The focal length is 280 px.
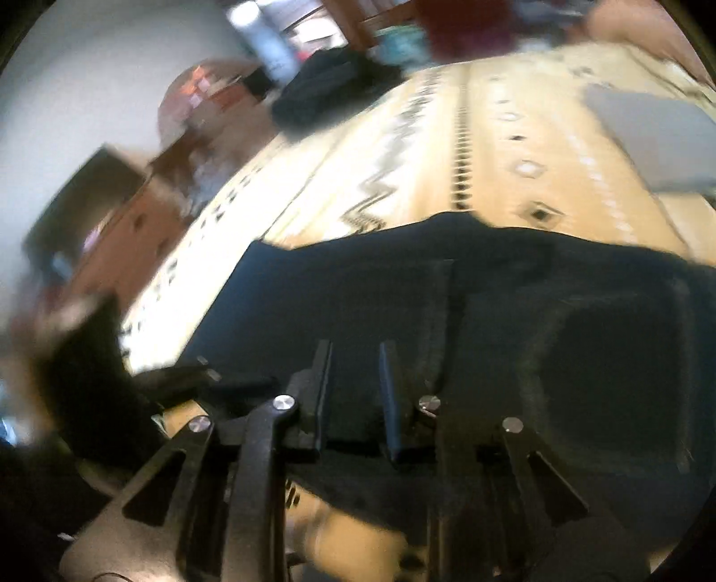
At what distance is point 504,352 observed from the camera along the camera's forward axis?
0.160 meters

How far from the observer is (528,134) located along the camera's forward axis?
28.6 cm

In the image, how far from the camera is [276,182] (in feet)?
1.975

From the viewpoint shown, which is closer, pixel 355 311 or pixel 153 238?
pixel 355 311

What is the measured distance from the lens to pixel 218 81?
1526mm

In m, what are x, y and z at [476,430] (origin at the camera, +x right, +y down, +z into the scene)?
(0.031, 0.036, 0.058)

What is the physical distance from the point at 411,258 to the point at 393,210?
0.097 meters

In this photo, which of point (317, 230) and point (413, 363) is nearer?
point (413, 363)

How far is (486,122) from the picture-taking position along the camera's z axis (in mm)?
350

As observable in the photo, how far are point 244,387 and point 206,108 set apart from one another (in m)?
2.036

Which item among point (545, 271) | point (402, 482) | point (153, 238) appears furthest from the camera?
point (153, 238)

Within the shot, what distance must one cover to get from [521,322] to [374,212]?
22.2cm

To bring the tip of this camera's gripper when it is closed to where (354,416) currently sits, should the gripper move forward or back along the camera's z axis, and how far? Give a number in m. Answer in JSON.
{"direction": "forward", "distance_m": 0.044}

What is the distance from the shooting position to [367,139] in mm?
507

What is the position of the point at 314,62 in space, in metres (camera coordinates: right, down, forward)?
(-0.125, -0.714, 0.664)

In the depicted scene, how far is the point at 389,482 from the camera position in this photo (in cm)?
13.5

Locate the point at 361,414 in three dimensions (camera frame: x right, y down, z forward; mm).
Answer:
(6, 86, 172)

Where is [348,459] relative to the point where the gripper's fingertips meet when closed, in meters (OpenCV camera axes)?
(-0.004, 0.076, 0.026)

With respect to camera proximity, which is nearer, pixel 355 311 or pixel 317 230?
pixel 355 311

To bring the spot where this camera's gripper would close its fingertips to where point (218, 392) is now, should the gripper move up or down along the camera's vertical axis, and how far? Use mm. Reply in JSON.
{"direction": "down", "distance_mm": 42}

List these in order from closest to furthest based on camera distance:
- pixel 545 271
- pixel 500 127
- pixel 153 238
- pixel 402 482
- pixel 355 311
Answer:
pixel 402 482 → pixel 545 271 → pixel 355 311 → pixel 500 127 → pixel 153 238

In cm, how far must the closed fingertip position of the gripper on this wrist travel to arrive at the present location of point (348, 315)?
11.0

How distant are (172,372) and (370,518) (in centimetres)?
17.0

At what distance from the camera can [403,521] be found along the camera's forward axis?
0.375ft

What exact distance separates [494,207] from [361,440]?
9.58 inches

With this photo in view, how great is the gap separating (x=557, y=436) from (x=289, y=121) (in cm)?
96.8

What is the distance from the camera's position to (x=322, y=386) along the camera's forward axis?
0.267ft
